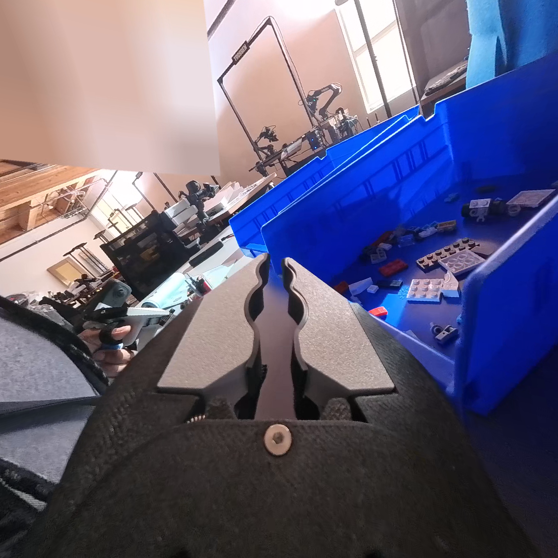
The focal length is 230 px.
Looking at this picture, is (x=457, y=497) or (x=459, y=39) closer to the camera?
(x=457, y=497)

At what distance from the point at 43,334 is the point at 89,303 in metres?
0.160

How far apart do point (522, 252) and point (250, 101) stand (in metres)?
4.665

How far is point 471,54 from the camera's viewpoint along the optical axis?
1.185ft

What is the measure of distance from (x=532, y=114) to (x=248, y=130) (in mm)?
4597

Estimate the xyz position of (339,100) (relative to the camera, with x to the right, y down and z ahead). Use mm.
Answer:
(854, -2520, 3314)

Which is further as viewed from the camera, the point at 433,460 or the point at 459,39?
the point at 459,39

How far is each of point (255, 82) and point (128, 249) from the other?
11.348 ft

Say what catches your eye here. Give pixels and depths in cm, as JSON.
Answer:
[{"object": "blue bin", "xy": [332, 211], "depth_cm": 27.0}]

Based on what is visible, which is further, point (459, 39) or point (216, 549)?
point (459, 39)

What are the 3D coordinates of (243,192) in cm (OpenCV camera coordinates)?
(-27.4, -67.1, 181.7)

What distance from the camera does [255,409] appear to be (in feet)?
0.659

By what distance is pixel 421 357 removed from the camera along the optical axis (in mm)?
111

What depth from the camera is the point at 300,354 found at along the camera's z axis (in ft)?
0.243

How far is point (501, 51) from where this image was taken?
249 millimetres

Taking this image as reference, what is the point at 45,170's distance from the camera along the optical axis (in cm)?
481.1

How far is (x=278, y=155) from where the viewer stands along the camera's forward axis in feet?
10.315

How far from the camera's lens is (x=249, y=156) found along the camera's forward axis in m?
4.364
